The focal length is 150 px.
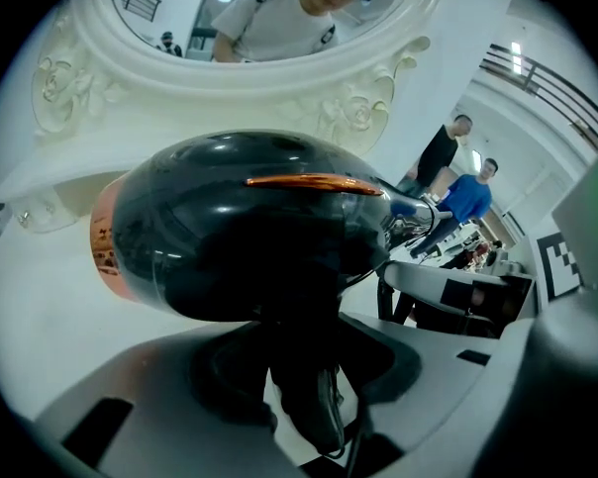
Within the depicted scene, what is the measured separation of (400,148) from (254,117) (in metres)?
0.414

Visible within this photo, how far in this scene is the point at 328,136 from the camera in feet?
0.801

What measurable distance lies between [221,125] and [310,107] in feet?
0.467

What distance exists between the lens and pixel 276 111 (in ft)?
0.624

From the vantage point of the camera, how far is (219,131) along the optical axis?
0.594 ft

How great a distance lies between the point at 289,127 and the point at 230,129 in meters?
0.096

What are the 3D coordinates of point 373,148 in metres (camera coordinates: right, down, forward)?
(0.174, -0.213, 0.298)

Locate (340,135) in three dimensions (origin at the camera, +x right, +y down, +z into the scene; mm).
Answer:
(77, -197, 245)

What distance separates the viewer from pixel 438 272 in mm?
82

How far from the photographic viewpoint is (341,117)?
0.700ft

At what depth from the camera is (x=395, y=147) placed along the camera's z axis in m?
0.344

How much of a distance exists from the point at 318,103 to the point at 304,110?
1.03 inches

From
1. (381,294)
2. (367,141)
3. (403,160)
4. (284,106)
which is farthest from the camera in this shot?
(403,160)

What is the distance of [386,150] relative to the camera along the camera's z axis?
1.114ft

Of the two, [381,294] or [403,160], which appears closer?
[381,294]

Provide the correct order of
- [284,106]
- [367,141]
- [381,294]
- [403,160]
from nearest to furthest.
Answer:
[381,294]
[284,106]
[367,141]
[403,160]

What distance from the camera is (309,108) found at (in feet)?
0.651

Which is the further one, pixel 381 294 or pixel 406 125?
pixel 406 125

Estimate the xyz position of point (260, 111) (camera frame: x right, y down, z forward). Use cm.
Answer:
(-5.8, -19.3, 18.3)

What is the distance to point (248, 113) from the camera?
7.03 inches

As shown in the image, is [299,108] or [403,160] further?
[403,160]

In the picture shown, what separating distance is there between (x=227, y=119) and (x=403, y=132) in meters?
0.426

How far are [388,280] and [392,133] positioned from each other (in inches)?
15.28
